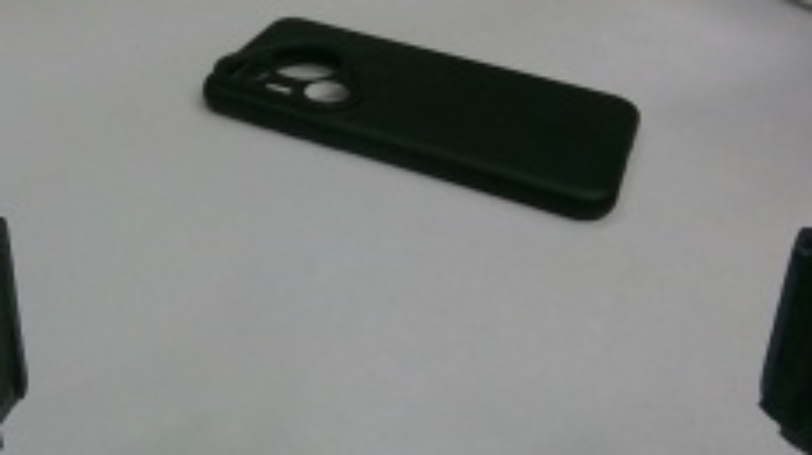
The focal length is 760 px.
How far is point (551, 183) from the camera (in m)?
0.263
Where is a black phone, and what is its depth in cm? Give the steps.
Location: (425, 113)
Edge pixels: (227, 52), (624, 166)
Span in the image = sqrt((624 - 227)^2 + (166 - 52)^2) = 413 px
Actual span: about 16.3 cm
Depth = focal length * actual span / span in the image = 760 * 16.3 / 413 = 30.0 cm
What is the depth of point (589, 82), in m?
0.335
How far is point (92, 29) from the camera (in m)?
0.357
